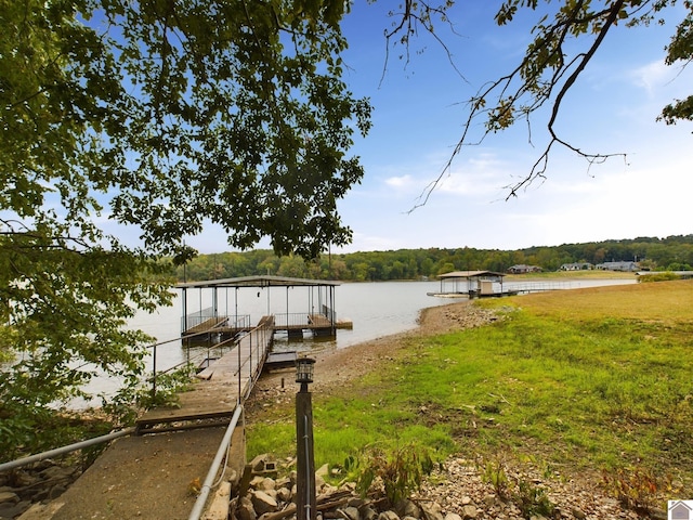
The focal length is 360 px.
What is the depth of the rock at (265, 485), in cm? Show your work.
Edges: (252, 482), (275, 483)
Physical size ≈ 27.9 cm
Size in pixels = √((275 − 252)² + (483 − 482)²) = 23 px
Distance from the camera = focal length × physical size / size in pixels = 360 × 27.9 / 23 = 436.7 cm
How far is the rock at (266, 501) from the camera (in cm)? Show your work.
Edges: (252, 502), (277, 502)
Physical size ≈ 27.2 cm
Size in pixels = 277 − 252 = 25 px
Distance from the camera = focal length × physical size / size in pixels = 360 × 27.2 / 25 = 391.7 cm
